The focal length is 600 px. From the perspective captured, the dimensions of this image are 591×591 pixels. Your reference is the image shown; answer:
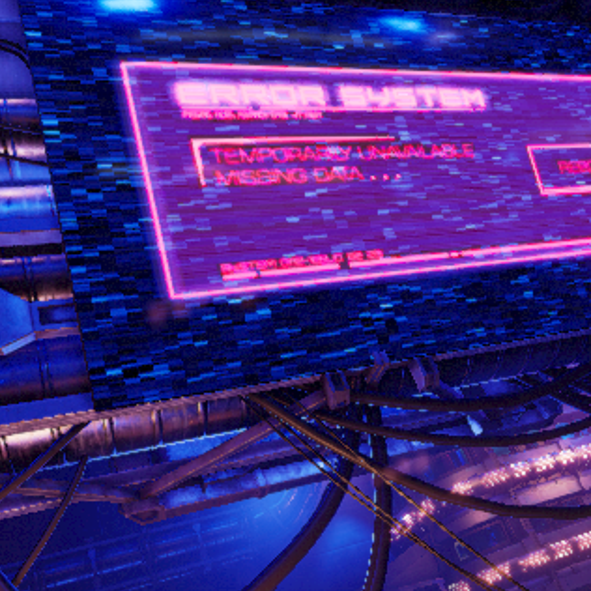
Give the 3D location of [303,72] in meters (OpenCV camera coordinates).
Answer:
(0.11, -2.42, 7.27)

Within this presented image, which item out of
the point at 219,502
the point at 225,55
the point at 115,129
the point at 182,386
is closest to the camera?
the point at 182,386

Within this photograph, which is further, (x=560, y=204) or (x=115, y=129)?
(x=560, y=204)

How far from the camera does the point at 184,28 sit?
6.96 metres

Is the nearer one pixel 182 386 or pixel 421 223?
pixel 182 386

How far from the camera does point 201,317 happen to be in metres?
5.80

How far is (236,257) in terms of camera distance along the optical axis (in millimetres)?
6150

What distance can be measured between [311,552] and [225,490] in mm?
31316

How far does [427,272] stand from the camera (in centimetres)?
682

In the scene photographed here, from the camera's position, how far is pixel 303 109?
7.08 meters

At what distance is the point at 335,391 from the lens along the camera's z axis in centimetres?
591

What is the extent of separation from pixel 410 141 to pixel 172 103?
8.97ft

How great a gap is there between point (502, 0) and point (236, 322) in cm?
643

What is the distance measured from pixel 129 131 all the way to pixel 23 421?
3.01 meters

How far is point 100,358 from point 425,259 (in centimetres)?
367

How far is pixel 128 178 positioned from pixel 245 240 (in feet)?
4.12

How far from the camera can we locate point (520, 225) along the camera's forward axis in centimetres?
751

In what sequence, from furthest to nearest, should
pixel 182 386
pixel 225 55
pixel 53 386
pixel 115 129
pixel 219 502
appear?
pixel 219 502 → pixel 225 55 → pixel 115 129 → pixel 53 386 → pixel 182 386

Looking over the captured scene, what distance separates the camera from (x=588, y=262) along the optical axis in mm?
7649

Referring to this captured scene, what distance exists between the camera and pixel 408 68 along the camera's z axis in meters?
7.81

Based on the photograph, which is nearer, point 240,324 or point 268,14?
point 240,324

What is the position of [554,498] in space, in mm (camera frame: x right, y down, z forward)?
(14575, 11461, 31810)

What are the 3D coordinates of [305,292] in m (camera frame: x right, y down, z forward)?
(0.11, 0.02, 6.25)
